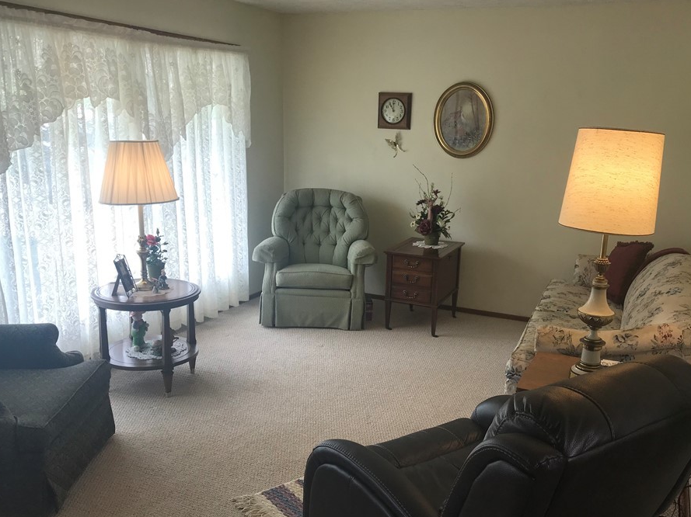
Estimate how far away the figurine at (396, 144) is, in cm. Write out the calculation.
Edges: (386, 137), (396, 157)
Real span ~ 18.5 cm
Span in pixels = sqrt((396 - 386)**2 + (157 - 137)**2) = 22 px
Focal length ~ 640 px
Depth = focal length * real span / span in pixels = 640 * 18.5 / 22 = 538.2 cm
